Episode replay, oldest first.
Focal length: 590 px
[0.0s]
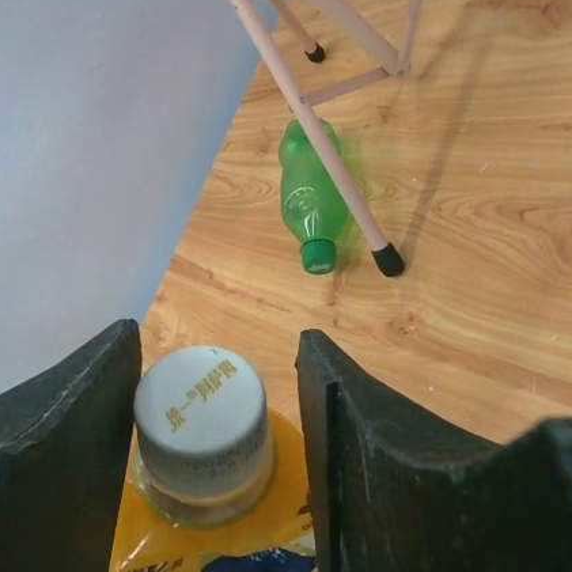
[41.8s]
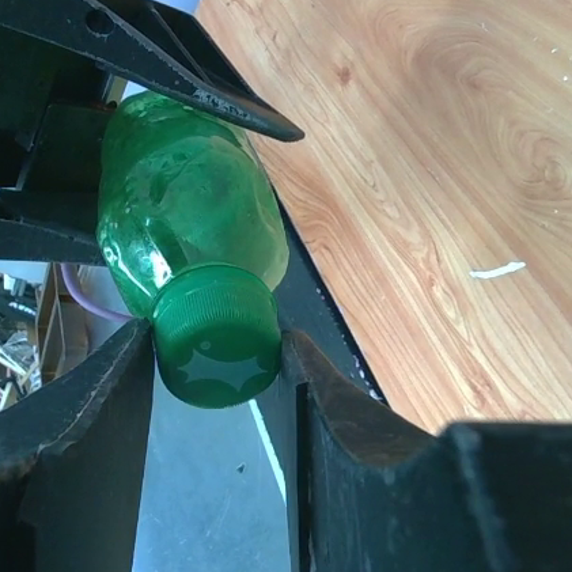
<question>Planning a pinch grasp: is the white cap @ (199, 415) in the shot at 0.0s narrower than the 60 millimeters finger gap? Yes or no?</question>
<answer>Yes</answer>
